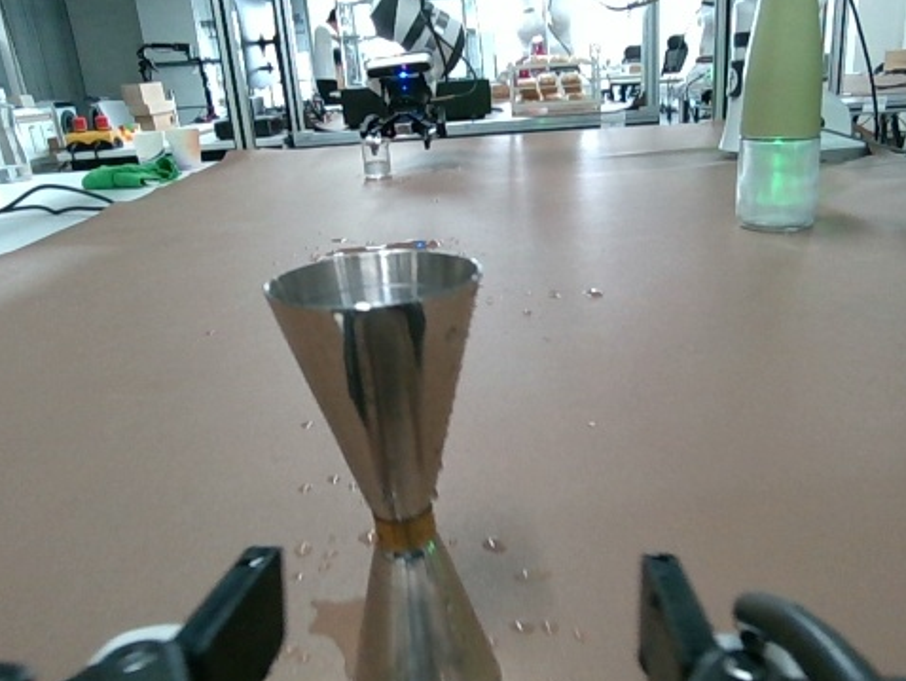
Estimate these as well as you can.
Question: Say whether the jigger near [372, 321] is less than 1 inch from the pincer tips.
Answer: No

